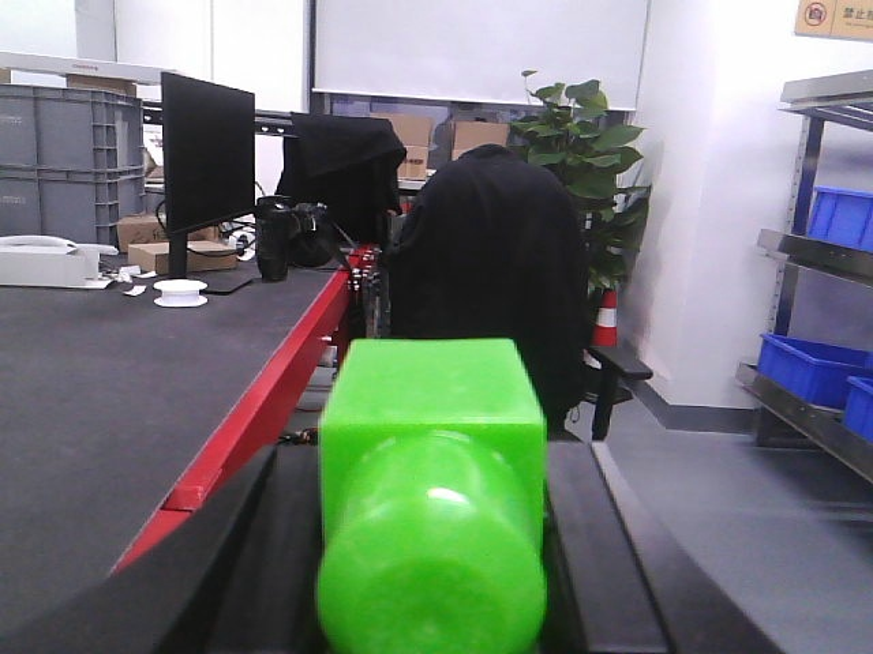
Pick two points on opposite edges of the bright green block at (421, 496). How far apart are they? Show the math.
Physical size ~ 2.8 cm
Opposite edges: (322, 496), (542, 496)
Size in pixels = 542 - 322 = 220 px
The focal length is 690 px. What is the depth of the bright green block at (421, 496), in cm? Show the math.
Distance from the camera = focal length * physical size / size in pixels = 690 * 2.8 / 220 = 8.8 cm
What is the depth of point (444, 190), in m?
1.766
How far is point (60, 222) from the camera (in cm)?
186.4
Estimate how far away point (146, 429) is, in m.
0.826
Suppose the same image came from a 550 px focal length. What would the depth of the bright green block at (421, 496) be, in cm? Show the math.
Distance from the camera = focal length * physical size / size in pixels = 550 * 2.8 / 220 = 7.0 cm
